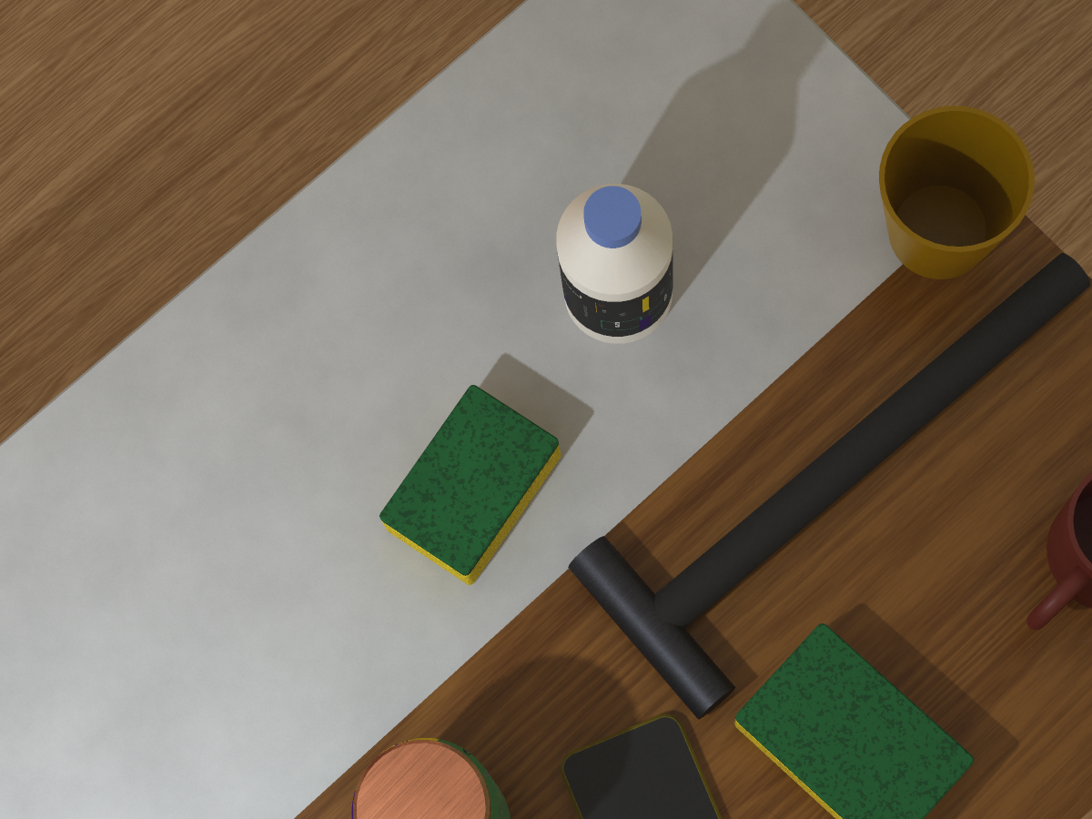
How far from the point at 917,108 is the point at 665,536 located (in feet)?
2.965

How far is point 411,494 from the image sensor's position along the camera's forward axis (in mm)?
1358

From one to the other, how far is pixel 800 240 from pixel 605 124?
0.438ft

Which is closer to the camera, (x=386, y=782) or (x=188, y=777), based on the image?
(x=386, y=782)

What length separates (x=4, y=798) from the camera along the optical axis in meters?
1.363

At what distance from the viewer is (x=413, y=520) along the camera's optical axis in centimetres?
135.4

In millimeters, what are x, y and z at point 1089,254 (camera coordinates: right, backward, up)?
(470, -2136, 134)

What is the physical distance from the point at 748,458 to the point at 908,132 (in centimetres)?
20.2

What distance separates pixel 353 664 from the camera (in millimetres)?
1372

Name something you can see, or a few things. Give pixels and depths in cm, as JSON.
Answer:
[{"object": "sponge", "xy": [470, 484], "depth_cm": 135.7}, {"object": "mug", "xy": [1068, 557], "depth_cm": 131.0}]

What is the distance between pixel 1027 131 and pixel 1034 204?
6.7cm

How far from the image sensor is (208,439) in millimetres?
1408

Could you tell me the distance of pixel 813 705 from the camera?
1322 millimetres

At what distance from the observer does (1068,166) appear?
7.075 feet

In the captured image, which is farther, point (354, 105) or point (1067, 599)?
point (354, 105)

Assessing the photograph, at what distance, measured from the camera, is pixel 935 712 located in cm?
134.8

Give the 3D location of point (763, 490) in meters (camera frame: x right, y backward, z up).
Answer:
(0.122, -1.383, -0.045)

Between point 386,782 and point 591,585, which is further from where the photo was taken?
point 591,585
